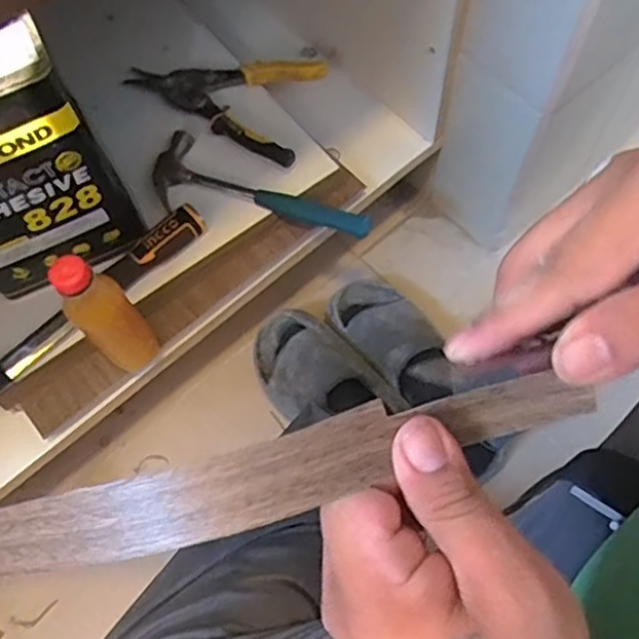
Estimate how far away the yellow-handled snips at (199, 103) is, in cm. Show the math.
Opposite edges: (122, 81), (294, 162)
Actual size ≈ 22.3 cm
Apparent size = √((294 - 122)² + (162 - 81)²) = 190 px
Focal length ≈ 640 px
Distance = focal length × actual size / apparent size = 640 × 22.3 / 190 = 75.1 cm
